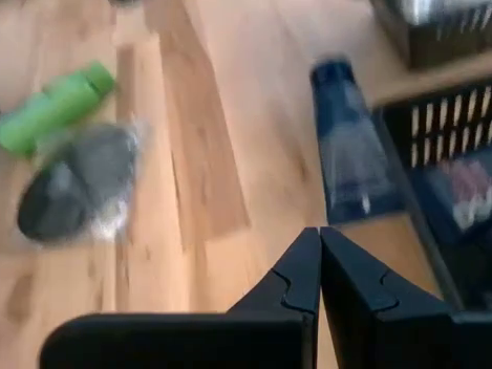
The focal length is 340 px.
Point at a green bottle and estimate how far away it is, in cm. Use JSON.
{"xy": [70, 96], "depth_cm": 27.0}
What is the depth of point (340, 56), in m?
0.26
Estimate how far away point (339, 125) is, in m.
0.20
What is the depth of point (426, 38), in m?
0.20
